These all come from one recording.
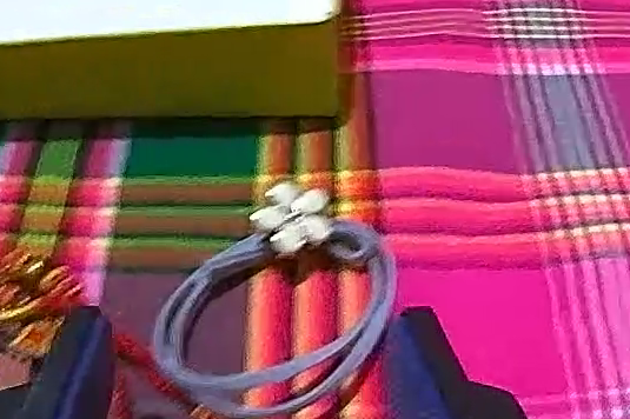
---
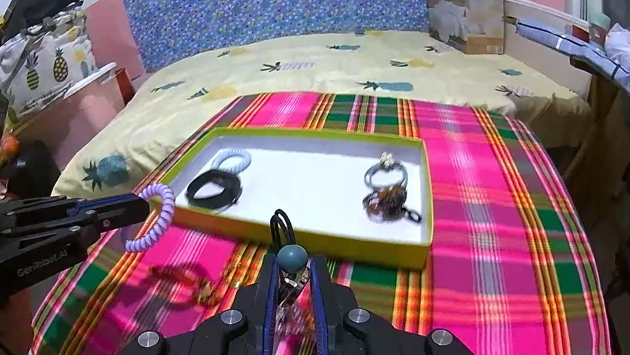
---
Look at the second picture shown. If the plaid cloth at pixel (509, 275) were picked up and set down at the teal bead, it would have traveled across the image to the left.
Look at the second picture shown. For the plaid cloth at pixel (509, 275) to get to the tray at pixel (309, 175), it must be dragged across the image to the left.
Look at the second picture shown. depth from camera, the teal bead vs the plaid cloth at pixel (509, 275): closer
